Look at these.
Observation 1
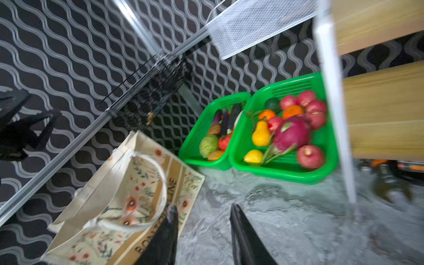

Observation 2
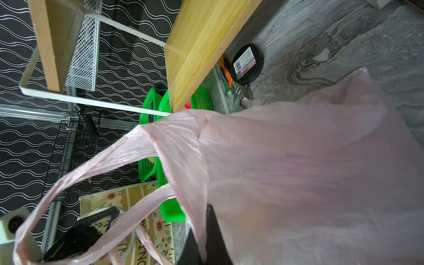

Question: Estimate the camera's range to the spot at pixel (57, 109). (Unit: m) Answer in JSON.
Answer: {"estimate_m": 0.702}

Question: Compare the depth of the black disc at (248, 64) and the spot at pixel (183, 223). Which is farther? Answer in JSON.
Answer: {"estimate": "spot at pixel (183, 223)"}

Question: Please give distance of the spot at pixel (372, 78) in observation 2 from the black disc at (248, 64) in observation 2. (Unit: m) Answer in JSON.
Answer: {"estimate_m": 0.198}

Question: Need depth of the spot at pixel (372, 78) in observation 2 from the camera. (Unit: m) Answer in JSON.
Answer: {"estimate_m": 0.186}

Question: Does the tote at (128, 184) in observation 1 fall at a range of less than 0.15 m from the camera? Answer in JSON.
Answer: {"estimate": false}

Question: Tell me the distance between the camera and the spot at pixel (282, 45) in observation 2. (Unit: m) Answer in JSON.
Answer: {"estimate_m": 0.290}

